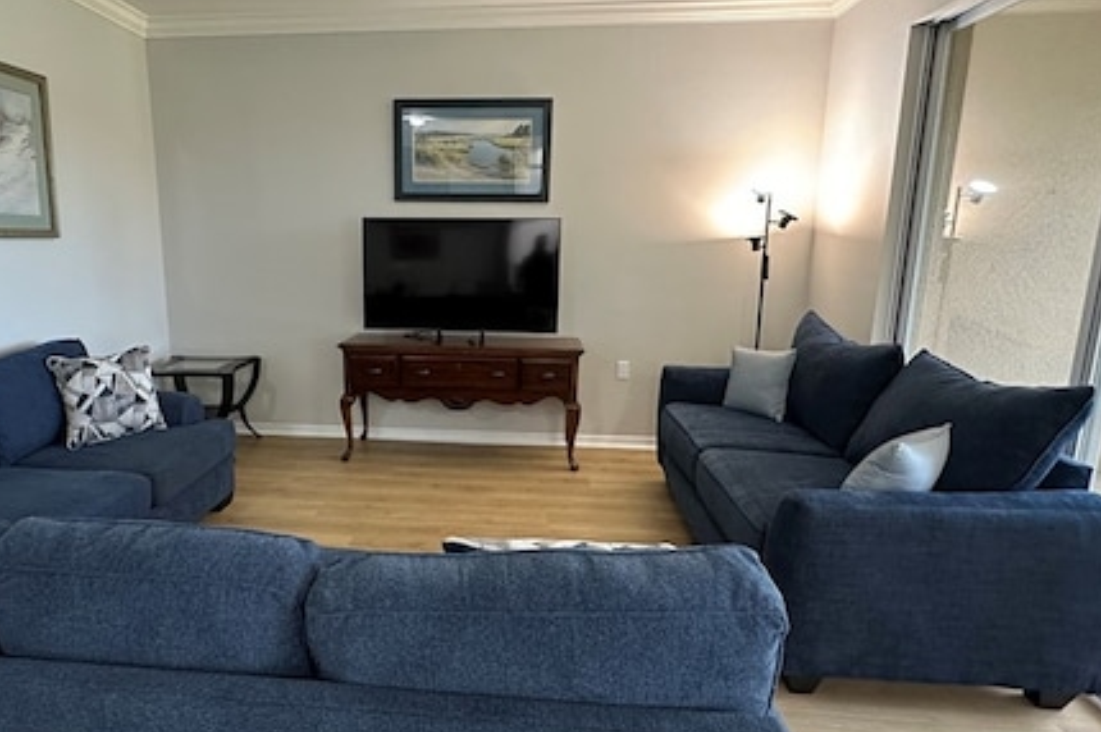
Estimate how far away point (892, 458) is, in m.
1.975
